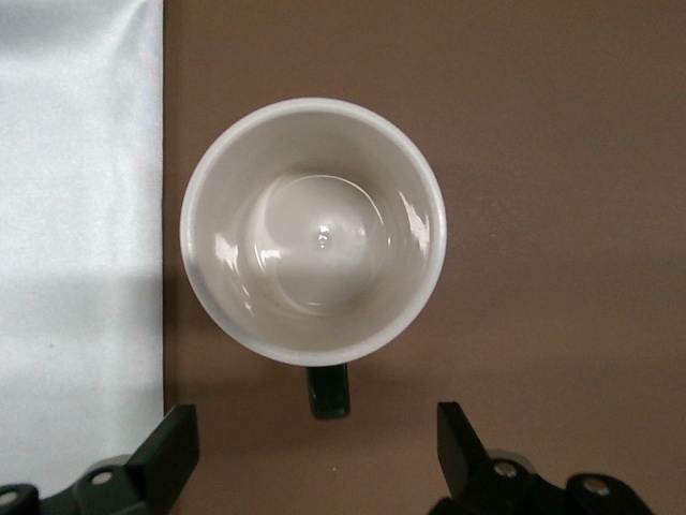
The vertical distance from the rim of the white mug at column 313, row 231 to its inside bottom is 2.8 in.
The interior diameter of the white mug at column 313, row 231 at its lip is 3.8 in.
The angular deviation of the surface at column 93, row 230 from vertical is 90°.
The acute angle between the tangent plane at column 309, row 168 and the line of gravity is 16°.
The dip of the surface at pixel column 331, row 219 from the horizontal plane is 3°.
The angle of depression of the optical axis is 89°.
